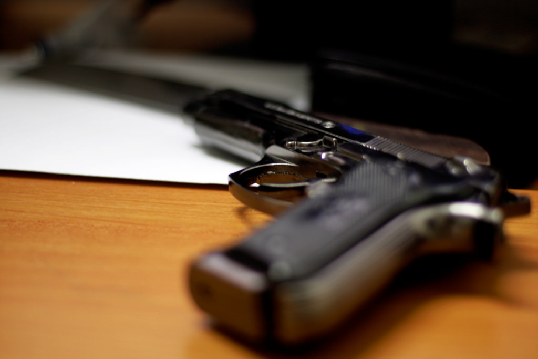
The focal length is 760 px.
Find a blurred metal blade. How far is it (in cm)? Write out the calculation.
Location: (119, 85)
Endpoints: (21, 72), (206, 92)
Size in the image = sqrt((206 - 21)^2 + (92 - 72)^2) = 186 px
True size ≈ 12.3 cm
Depth = focal length * true size / size in the image = 760 * 12.3 / 186 = 50.3 cm
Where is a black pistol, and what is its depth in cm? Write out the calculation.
Location: (333, 217)
Endpoints: (190, 268), (524, 198)
Size in the image = sqrt((524 - 190)^2 + (268 - 198)^2) = 341 px
True size ≈ 11.8 cm
Depth = focal length * true size / size in the image = 760 * 11.8 / 341 = 26.3 cm
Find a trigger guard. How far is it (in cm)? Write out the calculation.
Location: (270, 191)
Endpoints: (229, 188), (334, 180)
Size in the image = sqrt((334 - 229)^2 + (188 - 180)^2) = 105 px
True size ≈ 4.3 cm
Depth = focal length * true size / size in the image = 760 * 4.3 / 105 = 31.1 cm
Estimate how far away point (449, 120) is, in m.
0.39
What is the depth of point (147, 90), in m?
0.48
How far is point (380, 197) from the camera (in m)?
0.26
